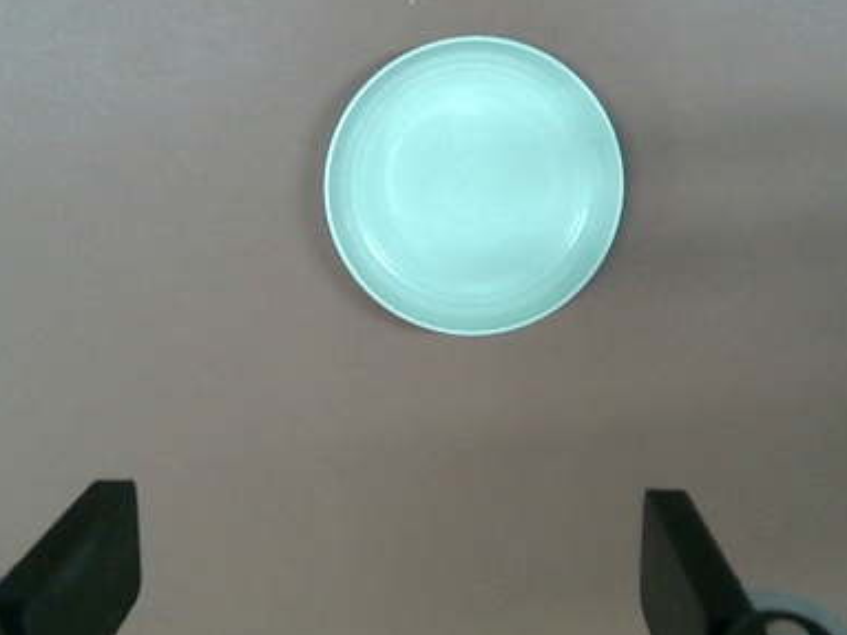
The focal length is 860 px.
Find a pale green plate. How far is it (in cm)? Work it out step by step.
Position in the image: (474, 171)
Opposite edges: (474, 38), (474, 335)
Span in pixels = 335 − 38 = 297 px
Actual span ≈ 18.2 cm
Distance = focal length × actual span / span in pixels = 860 × 18.2 / 297 = 52.7 cm
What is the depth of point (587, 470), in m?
0.567
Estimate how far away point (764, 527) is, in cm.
57.2
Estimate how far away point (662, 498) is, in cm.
13.3
